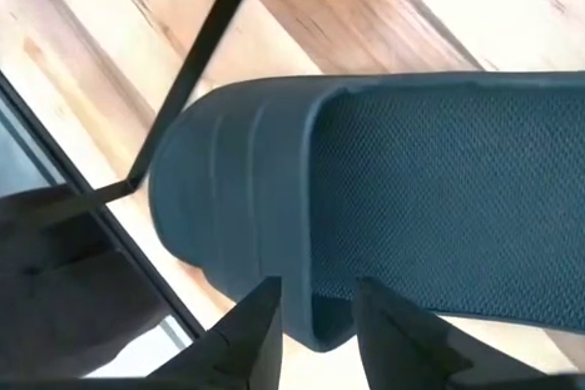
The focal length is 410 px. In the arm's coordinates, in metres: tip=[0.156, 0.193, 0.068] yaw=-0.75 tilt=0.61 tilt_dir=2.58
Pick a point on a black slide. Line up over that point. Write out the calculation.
Black slide: pixel (477, 196)
Spot straight below the gripper: (401, 214)
Offset right in the picture: about 0.024 m
Offset up in the picture: about 0.011 m
Picture right, in the arm's axes = (cos(yaw), sin(yaw)) = (cos(-0.75), sin(-0.75)) = (0.732, -0.682)
Picture up, in the arm's axes = (-sin(yaw), cos(yaw)) = (0.682, 0.732)
Move = offset right * picture right + offset up * picture up = 0.024 * (0.732, -0.682) + 0.011 * (0.682, 0.732) = (0.025, -0.008) m
Goal = tip + move = (0.156, 0.193) + (0.025, -0.008) = (0.181, 0.185) m
Distance to move = sqrt(0.025^2 + (-0.008)^2) = 0.026 m
Lined up to begin with (within 0.02 m)? 0.026 >= 0.02, so no
